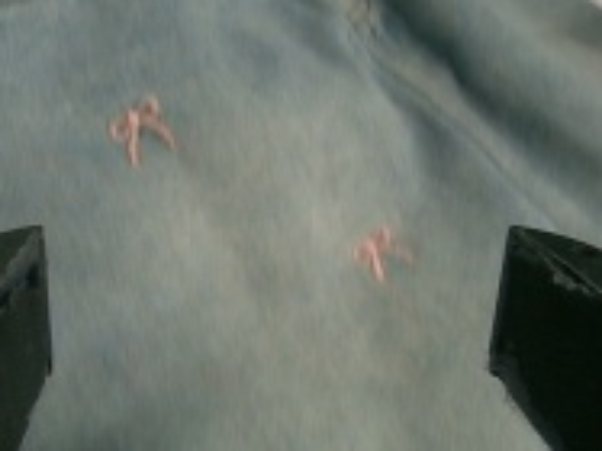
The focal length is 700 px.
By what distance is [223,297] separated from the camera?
0.177 m

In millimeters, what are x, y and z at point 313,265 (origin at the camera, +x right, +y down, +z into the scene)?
(3, 11, 197)

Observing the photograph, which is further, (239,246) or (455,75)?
(455,75)

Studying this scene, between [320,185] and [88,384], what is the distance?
93mm

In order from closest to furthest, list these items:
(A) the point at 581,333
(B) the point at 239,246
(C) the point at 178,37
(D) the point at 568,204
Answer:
(A) the point at 581,333
(B) the point at 239,246
(C) the point at 178,37
(D) the point at 568,204

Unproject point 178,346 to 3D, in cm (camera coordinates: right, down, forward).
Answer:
(-3.0, 2.9, 16.5)

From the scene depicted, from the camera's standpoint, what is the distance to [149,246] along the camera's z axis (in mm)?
172

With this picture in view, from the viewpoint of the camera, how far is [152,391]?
0.512ft

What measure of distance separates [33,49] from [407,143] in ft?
0.404

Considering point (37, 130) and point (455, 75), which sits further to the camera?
point (455, 75)

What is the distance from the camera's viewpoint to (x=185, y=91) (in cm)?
20.2

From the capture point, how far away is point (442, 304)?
0.688 feet

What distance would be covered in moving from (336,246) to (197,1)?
93 mm

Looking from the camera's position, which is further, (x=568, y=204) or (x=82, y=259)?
(x=568, y=204)

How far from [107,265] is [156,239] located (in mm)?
15

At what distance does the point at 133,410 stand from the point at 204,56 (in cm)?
11.2

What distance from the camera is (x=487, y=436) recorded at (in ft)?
0.634

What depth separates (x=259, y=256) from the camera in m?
0.188

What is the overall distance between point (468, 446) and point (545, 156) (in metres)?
0.106

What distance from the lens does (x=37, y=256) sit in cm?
9.5

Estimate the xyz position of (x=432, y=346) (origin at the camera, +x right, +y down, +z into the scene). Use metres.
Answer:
(0.036, 0.034, 0.201)

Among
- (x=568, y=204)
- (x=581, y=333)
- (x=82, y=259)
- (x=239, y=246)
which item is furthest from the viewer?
(x=568, y=204)

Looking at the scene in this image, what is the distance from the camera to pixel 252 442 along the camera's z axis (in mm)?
163
